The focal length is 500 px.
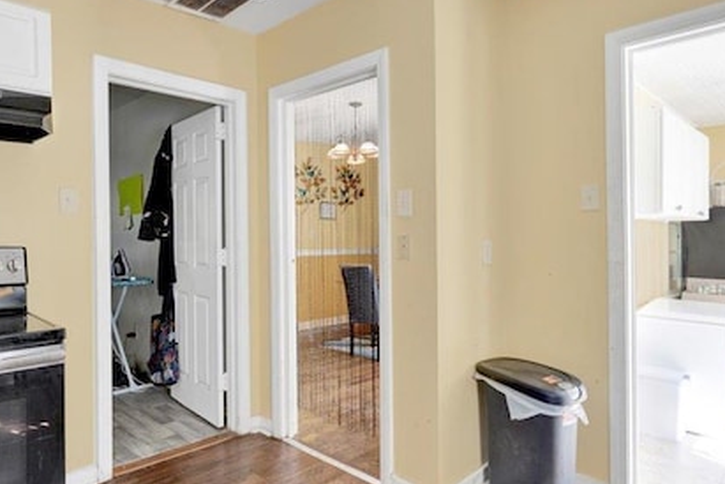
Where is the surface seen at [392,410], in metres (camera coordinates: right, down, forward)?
(0.13, 0.80, 2.41)

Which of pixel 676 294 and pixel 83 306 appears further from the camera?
pixel 676 294

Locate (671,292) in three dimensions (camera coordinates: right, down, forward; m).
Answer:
(2.19, 0.36, 3.79)

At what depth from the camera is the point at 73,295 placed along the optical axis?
2.31 meters

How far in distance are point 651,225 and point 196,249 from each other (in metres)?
3.03

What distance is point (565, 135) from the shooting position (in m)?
2.47

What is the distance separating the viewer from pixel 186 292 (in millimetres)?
3398

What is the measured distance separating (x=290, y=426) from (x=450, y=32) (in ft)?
7.62

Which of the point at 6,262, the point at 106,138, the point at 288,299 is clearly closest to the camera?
the point at 6,262

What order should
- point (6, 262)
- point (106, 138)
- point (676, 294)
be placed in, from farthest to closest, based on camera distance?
1. point (676, 294)
2. point (106, 138)
3. point (6, 262)

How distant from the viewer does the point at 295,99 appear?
2934 millimetres

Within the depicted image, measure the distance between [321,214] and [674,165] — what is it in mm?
2172

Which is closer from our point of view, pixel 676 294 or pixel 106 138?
pixel 106 138

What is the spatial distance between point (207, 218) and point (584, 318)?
2195 mm

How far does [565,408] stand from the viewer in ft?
7.01

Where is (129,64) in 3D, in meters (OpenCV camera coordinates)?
(-1.21, -0.92, 2.52)

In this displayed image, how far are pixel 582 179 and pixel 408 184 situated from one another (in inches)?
31.9

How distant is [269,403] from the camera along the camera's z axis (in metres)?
3.06

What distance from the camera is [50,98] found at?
1946 mm

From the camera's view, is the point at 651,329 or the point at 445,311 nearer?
the point at 445,311

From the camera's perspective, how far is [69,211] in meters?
2.31

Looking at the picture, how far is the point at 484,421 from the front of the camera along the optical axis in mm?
2520

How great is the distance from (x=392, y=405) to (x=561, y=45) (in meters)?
1.89
